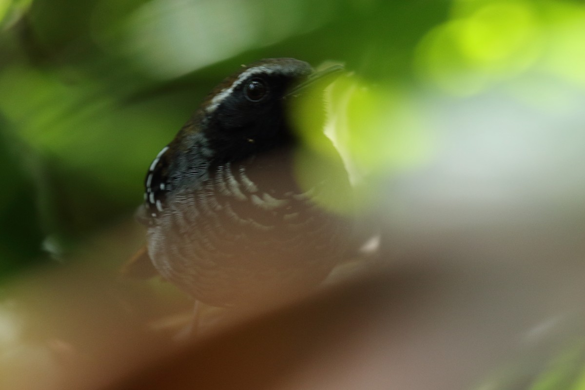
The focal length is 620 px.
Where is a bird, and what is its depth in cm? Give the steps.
Location: (249, 191)
Edges: (211, 305), (293, 59)
Size in the image = √((293 − 211)² + (305 − 59)²) = 259 px
Real size ≈ 7.2 cm
Distance = focal length × real size ÷ size in the image = 620 × 7.2 ÷ 259 = 17.2 cm
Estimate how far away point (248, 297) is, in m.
0.170
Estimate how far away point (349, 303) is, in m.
0.162
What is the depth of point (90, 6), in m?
0.166
